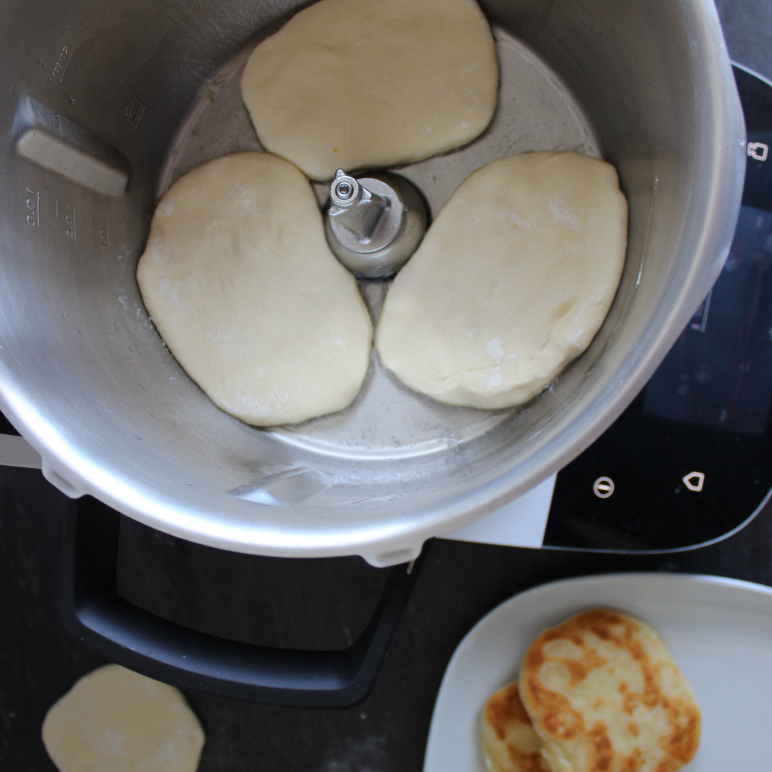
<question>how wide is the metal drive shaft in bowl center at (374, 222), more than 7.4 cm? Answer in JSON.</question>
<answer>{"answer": false}</answer>
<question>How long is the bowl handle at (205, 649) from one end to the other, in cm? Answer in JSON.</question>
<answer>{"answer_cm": 12.2}</answer>
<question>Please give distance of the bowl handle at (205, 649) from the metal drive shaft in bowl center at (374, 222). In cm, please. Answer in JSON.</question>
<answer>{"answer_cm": 18.0}</answer>
